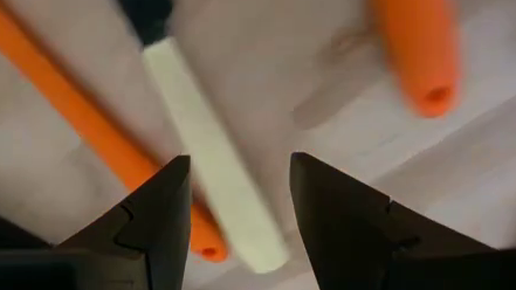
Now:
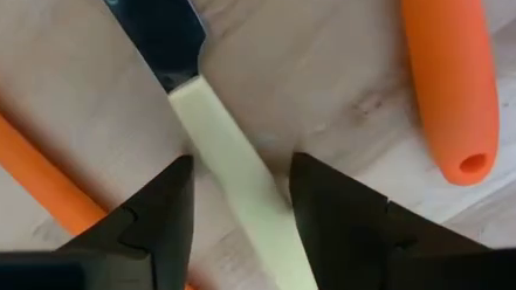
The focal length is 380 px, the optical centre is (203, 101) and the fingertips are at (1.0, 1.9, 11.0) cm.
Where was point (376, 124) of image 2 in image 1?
[352, 64]
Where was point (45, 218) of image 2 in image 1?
[76, 144]
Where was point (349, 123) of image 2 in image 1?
[329, 62]
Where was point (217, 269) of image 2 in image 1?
[215, 197]
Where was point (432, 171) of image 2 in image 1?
[404, 106]
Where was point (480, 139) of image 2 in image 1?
[443, 74]
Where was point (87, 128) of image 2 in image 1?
[110, 62]
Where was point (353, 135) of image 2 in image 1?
[334, 73]
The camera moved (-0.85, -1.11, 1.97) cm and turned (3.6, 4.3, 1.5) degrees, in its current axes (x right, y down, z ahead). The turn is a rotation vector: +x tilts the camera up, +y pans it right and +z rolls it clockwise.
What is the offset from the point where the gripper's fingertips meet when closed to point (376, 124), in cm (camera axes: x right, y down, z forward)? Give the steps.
Same point in image 1: (352, 64)
Lens distortion: small
Corrected for the turn = (352, 64) rotated by (-3.6, -4.3, -1.5) degrees = (319, 85)
Parallax in x = 319 - 376 = -57 px
Pixels from centre = 319 - 203 = 116 px
Depth = (focal length * move right - pixels from centre * move ahead) / parallax = (380 * (-0.85) - 116 * 1.97) / (-57) = (-323 - 228.52) / (-57) = -551.52 / (-57) = 9.7 cm
Right of the camera = (x - centre x) * depth / focal length = (376 - 203) * 9.7 / 380 = 4.4 cm
Down from the camera = (y - centre y) * depth / focal length = (124 - 101) * 9.7 / 380 = 0.6 cm
Offset = (right, down, depth) - fingertips = (4.4, 0.6, 9.7) - (1.0, 1.9, 11.0) = (3.4, -1.3, -1.3) cm
Is that point where the fingertips would close? maybe
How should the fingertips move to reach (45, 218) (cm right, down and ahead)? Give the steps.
Same point in image 1: (76, 144)
Lens distortion: small
Corrected for the turn = (76, 144) rotated by (-3.6, -4.3, -1.5) degrees = (44, 174)
Parallax in y = 174 - 218 = -44 px
Pixels from centre = 174 - 101 = 73 px
Depth = (focal length * move down - pixels from centre * move ahead) / parallax = (380 * (-1.11) - 73 * 1.97) / (-44) = (-421.8 - 143.81) / (-44) = -565.61 / (-44) = 12.9 cm
Right of the camera = (x - centre x) * depth / focal length = (45 - 203) * 12.9 / 380 = -5.4 cm
Down from the camera = (y - centre y) * depth / focal length = (218 - 101) * 12.9 / 380 = 4.0 cm
Offset = (right, down, depth) - fingertips = (-5.4, 4.0, 12.9) - (1.0, 1.9, 11.0) = (-6.4, 2.1, 1.9) cm
Is that point where the fingertips would close? no
